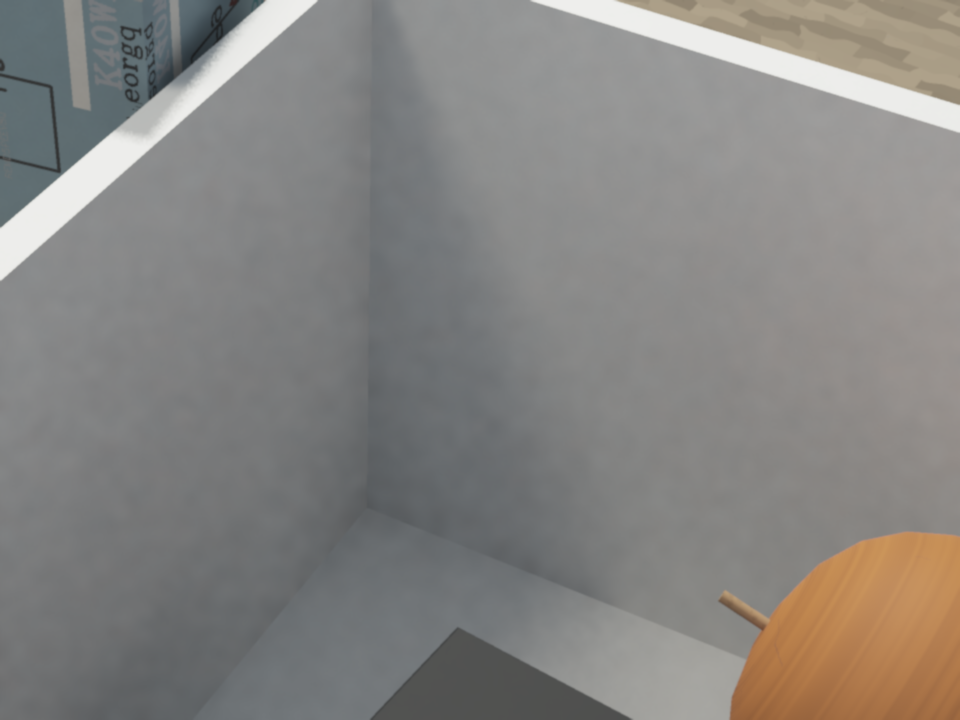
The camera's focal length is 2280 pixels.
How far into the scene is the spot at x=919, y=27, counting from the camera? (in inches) 83.8 in
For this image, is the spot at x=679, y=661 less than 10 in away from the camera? Nope
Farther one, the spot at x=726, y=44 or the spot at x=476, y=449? The spot at x=476, y=449
